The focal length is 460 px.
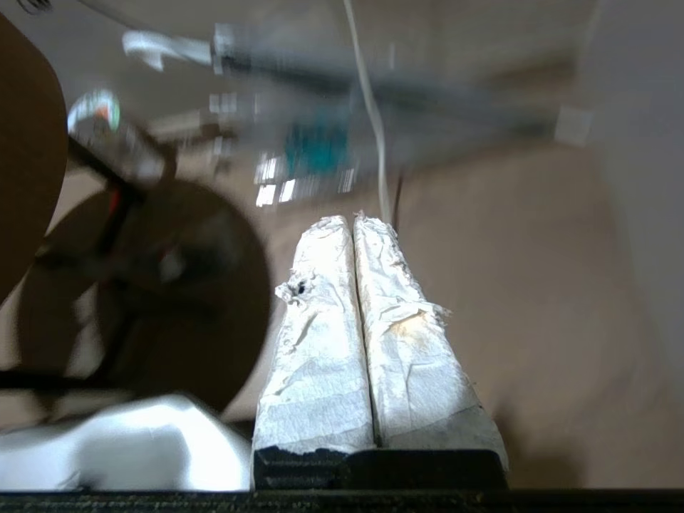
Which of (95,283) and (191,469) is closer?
(191,469)

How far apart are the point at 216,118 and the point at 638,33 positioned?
0.671 meters

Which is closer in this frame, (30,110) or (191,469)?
(30,110)

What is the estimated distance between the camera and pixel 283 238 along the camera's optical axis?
830 mm

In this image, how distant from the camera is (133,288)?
31.88 inches

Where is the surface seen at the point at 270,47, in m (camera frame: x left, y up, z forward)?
(0.101, 0.291, 0.629)

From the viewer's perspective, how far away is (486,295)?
2.527 feet

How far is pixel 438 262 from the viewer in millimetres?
788

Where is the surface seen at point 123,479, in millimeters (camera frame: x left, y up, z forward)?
(240, -245, 481)

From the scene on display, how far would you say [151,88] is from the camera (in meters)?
0.747

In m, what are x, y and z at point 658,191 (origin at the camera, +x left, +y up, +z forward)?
(-0.433, 0.089, 0.652)

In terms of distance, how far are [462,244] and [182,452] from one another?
1.770 ft

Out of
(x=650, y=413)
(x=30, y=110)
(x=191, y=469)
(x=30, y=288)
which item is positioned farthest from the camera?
(x=30, y=288)

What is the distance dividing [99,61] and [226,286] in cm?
41.6

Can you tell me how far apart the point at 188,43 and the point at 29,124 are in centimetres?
37.0

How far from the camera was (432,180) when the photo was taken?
819 mm

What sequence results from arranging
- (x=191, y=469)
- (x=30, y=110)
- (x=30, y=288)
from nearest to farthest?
1. (x=30, y=110)
2. (x=191, y=469)
3. (x=30, y=288)

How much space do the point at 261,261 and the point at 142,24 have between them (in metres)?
0.413

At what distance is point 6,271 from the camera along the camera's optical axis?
33.9 centimetres

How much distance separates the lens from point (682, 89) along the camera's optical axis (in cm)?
57.2

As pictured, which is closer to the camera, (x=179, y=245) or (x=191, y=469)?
(x=191, y=469)

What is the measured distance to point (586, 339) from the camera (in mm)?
745

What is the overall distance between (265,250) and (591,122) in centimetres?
60.5
